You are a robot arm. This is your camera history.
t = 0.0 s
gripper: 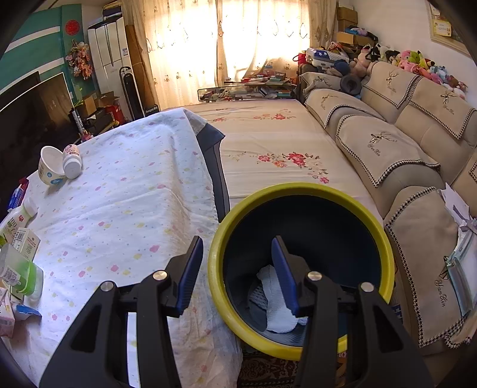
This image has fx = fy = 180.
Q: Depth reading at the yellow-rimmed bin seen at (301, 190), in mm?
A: 256 millimetres.
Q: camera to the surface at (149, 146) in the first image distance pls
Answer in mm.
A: 288 millimetres.
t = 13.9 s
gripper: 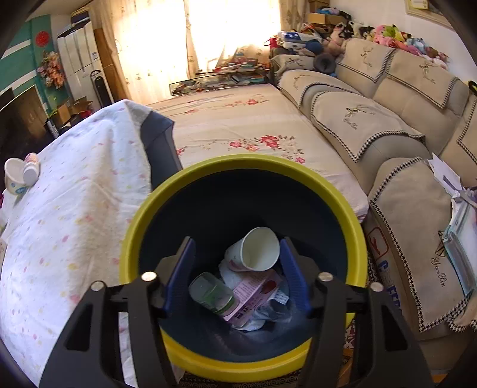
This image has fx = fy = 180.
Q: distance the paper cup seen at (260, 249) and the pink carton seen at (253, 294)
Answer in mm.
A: 80 millimetres.
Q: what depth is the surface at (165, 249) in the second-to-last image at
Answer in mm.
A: 155 millimetres.
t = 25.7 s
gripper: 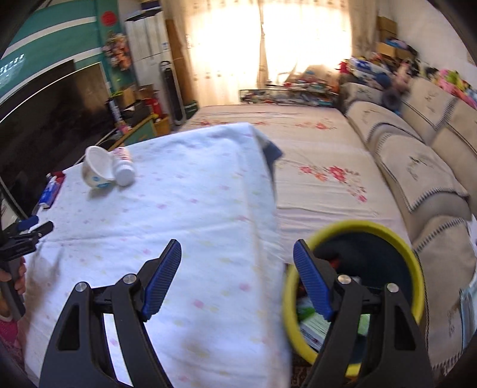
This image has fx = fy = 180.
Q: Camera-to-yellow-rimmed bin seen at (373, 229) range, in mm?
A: 229 millimetres.
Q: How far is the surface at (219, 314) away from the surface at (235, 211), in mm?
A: 127 millimetres.
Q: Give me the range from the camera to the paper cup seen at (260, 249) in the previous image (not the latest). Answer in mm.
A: 270 millimetres.
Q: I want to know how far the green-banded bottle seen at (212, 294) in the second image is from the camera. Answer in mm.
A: 237 millimetres.
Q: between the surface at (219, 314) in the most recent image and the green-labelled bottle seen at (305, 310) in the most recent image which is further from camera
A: The green-labelled bottle seen at (305, 310) in the most recent image.
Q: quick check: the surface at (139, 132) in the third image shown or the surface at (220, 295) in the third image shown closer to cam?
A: The surface at (220, 295) in the third image shown.
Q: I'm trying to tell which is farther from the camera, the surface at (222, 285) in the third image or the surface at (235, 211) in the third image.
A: The surface at (235, 211) in the third image.
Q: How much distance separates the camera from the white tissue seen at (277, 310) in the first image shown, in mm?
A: 310 millimetres.
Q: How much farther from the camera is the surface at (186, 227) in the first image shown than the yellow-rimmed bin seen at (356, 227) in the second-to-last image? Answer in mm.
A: 85 millimetres.
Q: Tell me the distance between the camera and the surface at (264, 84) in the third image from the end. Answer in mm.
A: 1975 millimetres.
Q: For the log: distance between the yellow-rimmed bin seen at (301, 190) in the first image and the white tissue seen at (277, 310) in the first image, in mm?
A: 244 millimetres.
